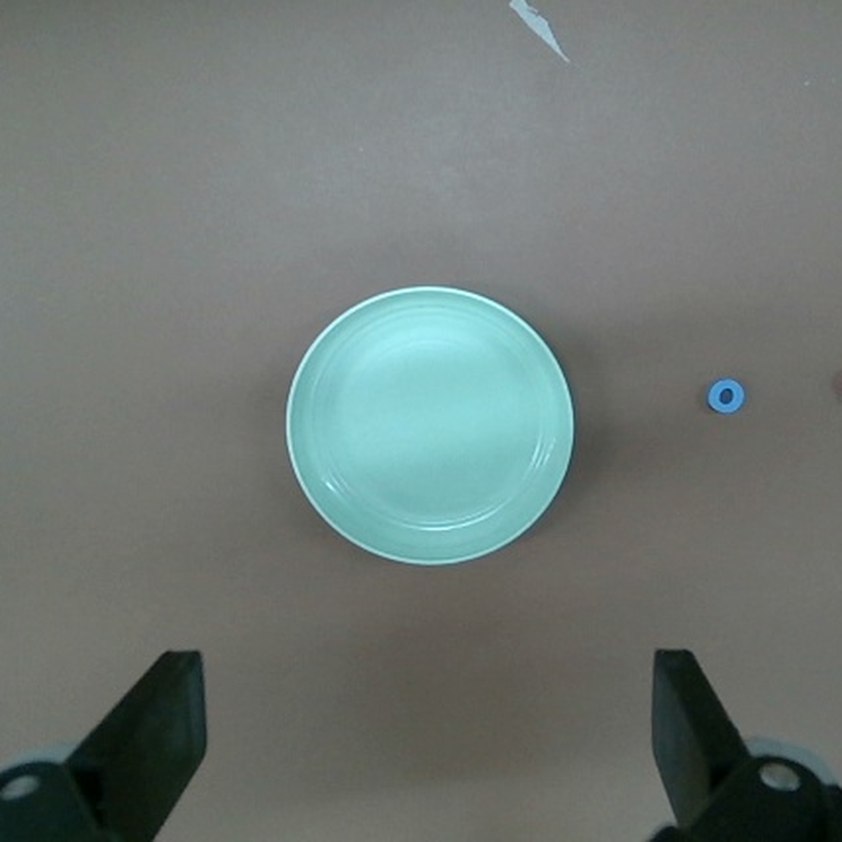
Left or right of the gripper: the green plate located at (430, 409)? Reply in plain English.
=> With the gripper as reference, the green plate located at (430, 409) sits to the left.
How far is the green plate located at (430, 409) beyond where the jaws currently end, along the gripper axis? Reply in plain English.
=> For the fingertips to be even with the green plate located at (430, 409), the arm must advance 381 millimetres.
